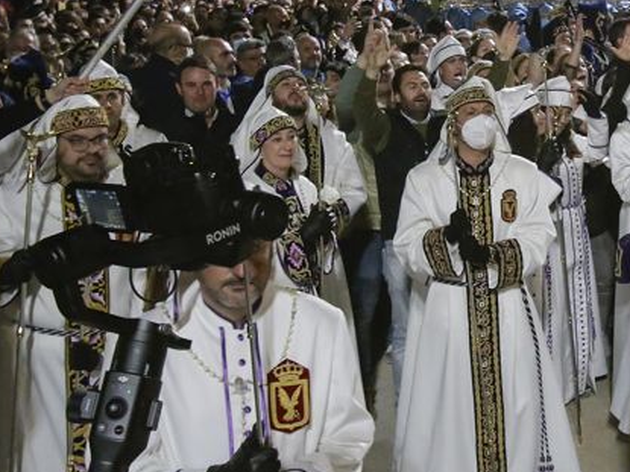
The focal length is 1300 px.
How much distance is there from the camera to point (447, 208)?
6.01m

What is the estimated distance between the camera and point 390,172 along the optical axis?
7412 mm

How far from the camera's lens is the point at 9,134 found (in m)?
5.92

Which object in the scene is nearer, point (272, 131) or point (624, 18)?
point (272, 131)

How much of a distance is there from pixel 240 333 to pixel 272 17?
11343 mm

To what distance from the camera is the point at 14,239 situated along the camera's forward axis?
5458 mm

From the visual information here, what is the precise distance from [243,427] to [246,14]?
13.7 m

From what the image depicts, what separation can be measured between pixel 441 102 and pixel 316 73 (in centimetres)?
244

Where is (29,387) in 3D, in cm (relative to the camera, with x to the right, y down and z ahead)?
(-112, 59, 538)

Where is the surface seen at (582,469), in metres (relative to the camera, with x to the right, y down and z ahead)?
(1.42, 1.25, 6.91)

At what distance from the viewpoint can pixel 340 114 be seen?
772cm

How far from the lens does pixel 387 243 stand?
746 cm

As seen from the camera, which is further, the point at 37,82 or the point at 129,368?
the point at 37,82

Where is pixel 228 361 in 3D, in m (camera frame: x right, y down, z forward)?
(-0.21, 0.31, 3.33)

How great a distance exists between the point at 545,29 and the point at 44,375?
12.1 meters

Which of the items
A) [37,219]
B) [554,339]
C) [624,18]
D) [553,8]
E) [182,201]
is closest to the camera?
[182,201]

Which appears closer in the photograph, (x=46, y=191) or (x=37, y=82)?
(x=46, y=191)

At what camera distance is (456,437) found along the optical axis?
6.00m

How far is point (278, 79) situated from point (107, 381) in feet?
14.1

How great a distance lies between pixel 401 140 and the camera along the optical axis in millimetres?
7478

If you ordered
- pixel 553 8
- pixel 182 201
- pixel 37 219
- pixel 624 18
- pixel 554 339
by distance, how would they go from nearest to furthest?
pixel 182 201 < pixel 37 219 < pixel 554 339 < pixel 624 18 < pixel 553 8

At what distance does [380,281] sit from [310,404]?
4.35 metres

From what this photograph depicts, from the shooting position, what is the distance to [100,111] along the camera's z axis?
209 inches
